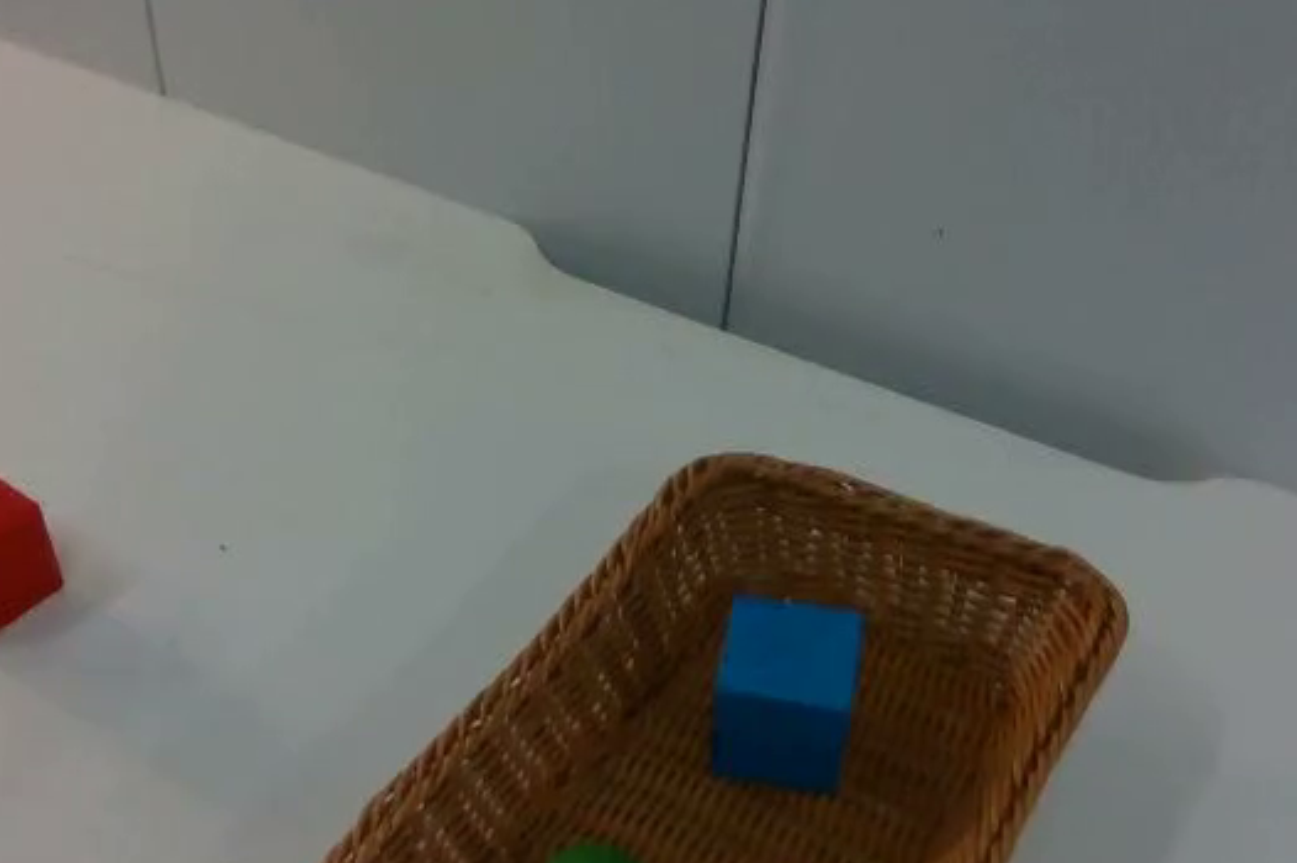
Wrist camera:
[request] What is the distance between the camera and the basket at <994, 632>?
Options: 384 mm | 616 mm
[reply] 616 mm
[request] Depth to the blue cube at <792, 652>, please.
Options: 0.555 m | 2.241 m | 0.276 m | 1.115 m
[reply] 0.555 m
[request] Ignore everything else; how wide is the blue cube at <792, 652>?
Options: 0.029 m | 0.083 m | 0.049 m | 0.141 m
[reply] 0.049 m
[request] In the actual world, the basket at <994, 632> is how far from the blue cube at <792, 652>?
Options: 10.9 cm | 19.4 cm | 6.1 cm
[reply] 10.9 cm
